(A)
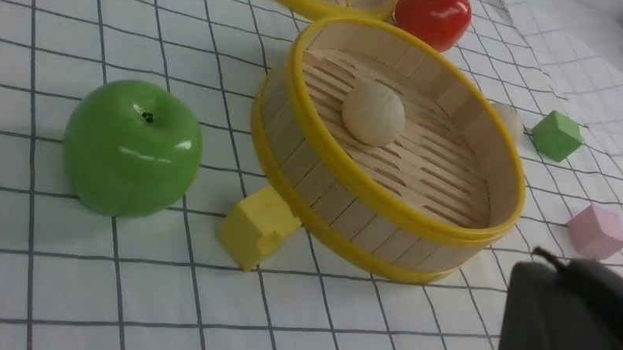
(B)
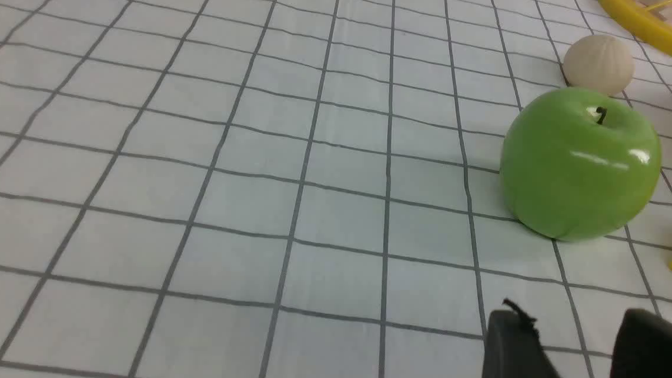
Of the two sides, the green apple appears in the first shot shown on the left.
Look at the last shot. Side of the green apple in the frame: right.
